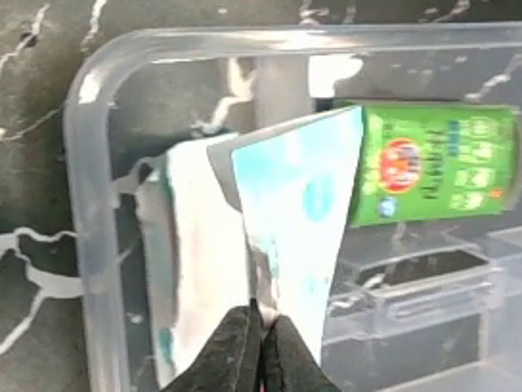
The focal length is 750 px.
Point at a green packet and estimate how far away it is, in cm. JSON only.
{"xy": [442, 161], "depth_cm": 21.4}
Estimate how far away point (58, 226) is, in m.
0.19
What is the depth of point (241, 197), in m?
0.14
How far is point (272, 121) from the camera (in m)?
0.21
